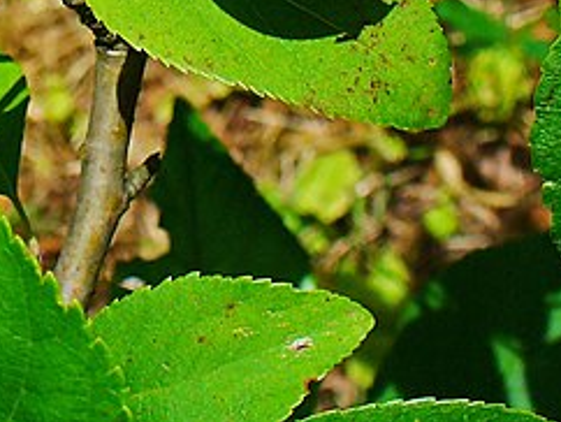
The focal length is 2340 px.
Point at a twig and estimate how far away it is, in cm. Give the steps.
Pixel: (103, 170)
Edges: (79, 302), (126, 47)
Span in the image = sqrt((126 - 79)^2 + (302 - 47)^2) = 259 px
Real span ≈ 3.8 cm
Depth = focal length * real span / span in the image = 2340 * 3.8 / 259 = 34.3 cm
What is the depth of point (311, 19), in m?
0.305
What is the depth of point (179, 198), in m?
0.432
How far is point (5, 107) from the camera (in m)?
0.378
